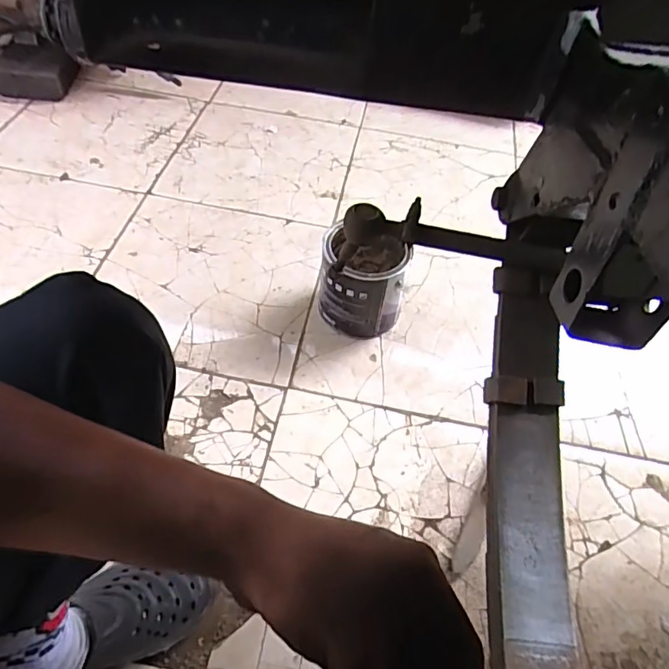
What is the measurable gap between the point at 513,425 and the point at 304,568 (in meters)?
0.329

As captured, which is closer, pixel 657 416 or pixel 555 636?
pixel 555 636

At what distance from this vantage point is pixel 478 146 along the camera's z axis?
1268 mm

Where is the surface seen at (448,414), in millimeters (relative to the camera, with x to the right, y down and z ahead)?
(184, 130, 851)

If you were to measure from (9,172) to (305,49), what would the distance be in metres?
0.881

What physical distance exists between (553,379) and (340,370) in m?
0.433

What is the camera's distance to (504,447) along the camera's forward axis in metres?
0.499

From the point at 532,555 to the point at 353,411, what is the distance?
1.357 ft

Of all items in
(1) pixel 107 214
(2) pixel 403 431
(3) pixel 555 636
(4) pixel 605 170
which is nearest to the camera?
(4) pixel 605 170

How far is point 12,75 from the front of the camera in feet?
3.955

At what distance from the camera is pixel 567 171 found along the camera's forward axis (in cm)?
40.0

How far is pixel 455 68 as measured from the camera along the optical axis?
481 mm

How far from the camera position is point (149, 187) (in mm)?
1134

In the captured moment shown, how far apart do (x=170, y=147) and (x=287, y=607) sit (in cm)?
117.2

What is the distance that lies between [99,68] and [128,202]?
1.607ft

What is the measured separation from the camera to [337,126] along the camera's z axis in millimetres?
1338

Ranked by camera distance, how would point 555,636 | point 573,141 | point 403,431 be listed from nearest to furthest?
1. point 573,141
2. point 555,636
3. point 403,431

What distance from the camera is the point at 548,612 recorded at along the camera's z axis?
0.444 meters

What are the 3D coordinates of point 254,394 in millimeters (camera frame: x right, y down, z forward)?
(-129, 96, 846)

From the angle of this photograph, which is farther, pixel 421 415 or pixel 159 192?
pixel 159 192

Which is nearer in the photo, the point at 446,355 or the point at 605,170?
the point at 605,170

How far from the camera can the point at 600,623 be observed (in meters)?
0.675

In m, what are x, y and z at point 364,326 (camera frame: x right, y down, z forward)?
(0.052, -0.014, 0.902)
